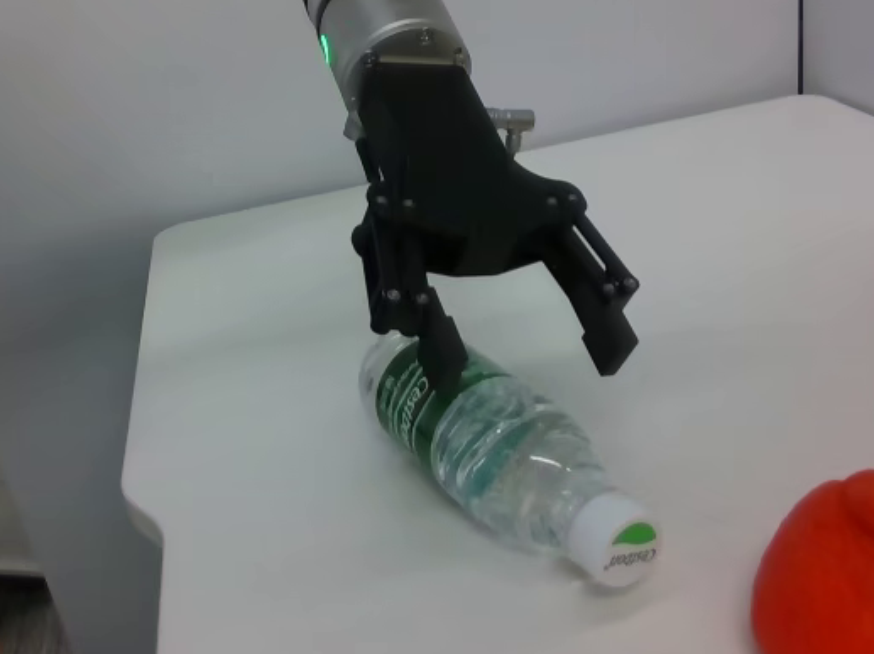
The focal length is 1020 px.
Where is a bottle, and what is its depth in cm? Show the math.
Pixel: (514, 460)
Edge pixels: (468, 513), (553, 404)
Size in the image = sqrt((553 - 468)^2 + (513 - 404)^2) = 138 px
Real size: about 5.9 cm
Distance from the camera = focal length * real size / size in the image = 1020 * 5.9 / 138 = 43.6 cm
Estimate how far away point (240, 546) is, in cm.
47.3
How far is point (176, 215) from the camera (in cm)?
89.2
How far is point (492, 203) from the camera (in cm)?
39.6
